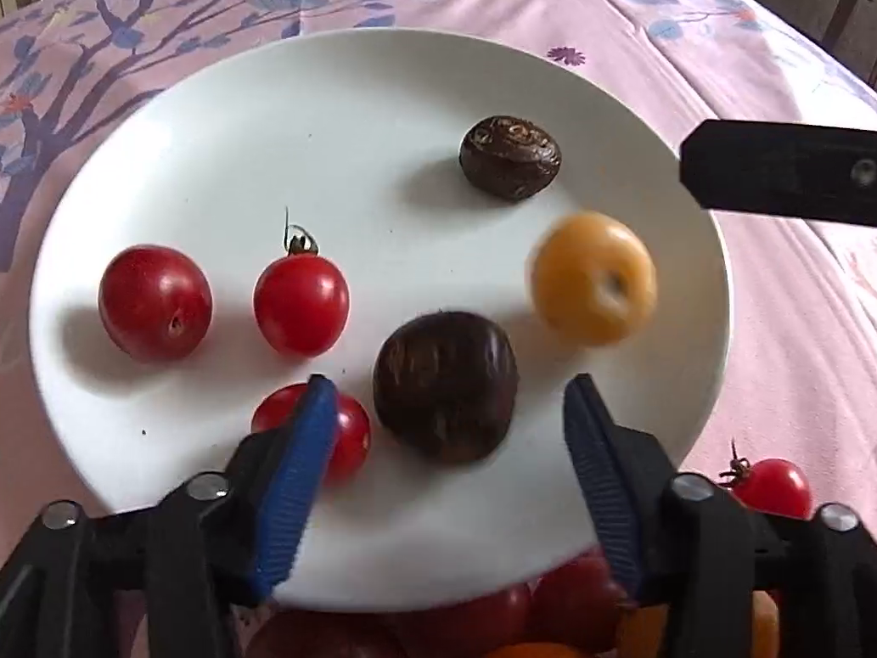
> Of the red tomato @ [354, 425] and the white plate, which lies nearer to the camera? Return JSON.
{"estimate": "red tomato"}
> Teleop here, how wide is the dark fruit @ [444, 375] so I can set the jaws (cm)? Return JSON.
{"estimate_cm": 4.1}
> Camera-wise, the dark fruit @ [444, 375] or the pink cloth, which is closer? Return JSON.
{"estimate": "dark fruit"}
